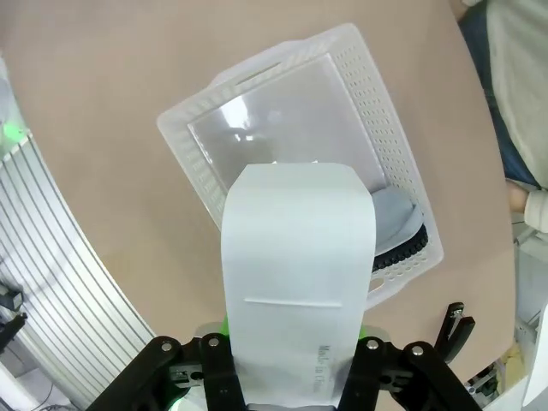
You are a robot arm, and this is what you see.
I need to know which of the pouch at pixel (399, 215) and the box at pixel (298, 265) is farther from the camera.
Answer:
pouch
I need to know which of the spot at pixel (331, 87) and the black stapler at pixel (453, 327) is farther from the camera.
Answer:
black stapler at pixel (453, 327)
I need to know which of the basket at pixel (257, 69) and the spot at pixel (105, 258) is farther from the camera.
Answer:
spot at pixel (105, 258)
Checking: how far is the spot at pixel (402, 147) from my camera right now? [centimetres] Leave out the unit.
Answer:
30.0
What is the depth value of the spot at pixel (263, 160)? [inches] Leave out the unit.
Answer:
14.0
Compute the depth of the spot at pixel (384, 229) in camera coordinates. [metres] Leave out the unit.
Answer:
0.303
